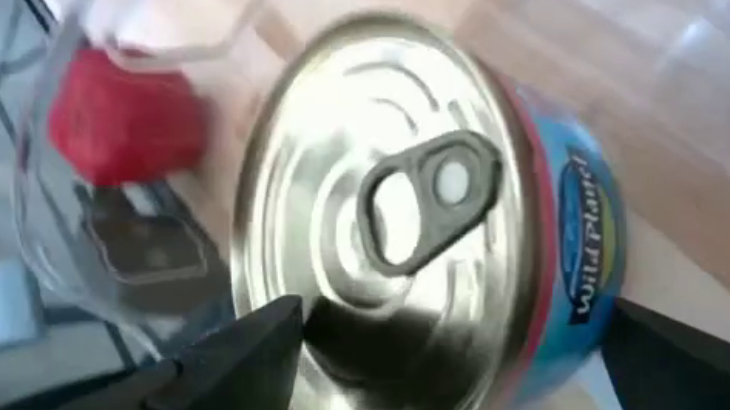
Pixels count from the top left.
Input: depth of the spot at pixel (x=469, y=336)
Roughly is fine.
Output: Estimated at 0.09 m.
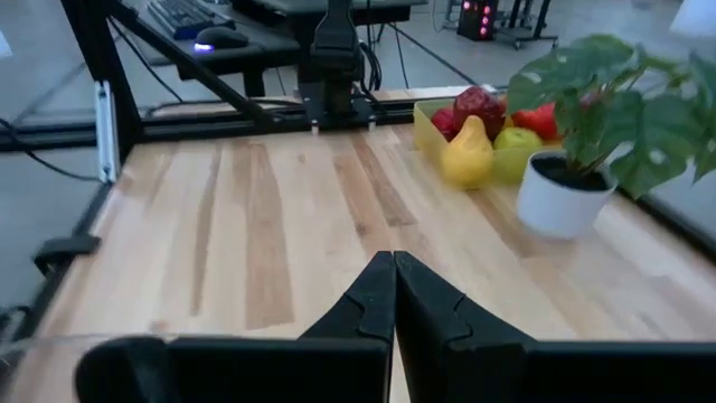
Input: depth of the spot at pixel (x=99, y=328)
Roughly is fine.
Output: Estimated at 0.34 m.
